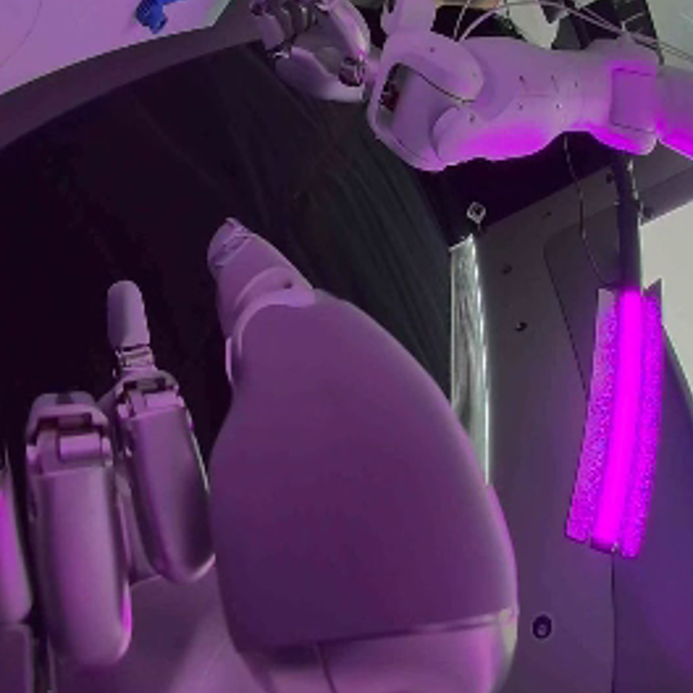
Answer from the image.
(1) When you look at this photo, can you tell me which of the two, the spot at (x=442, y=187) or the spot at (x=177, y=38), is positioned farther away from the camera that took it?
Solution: the spot at (x=442, y=187)
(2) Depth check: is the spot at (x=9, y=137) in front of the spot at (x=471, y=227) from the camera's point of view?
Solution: yep
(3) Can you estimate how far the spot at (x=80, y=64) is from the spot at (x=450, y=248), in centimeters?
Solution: 330.4 centimeters
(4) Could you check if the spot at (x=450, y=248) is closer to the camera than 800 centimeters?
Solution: yep
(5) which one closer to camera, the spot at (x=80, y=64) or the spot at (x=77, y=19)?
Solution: the spot at (x=77, y=19)
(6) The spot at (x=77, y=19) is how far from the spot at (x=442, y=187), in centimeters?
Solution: 318.5 centimeters
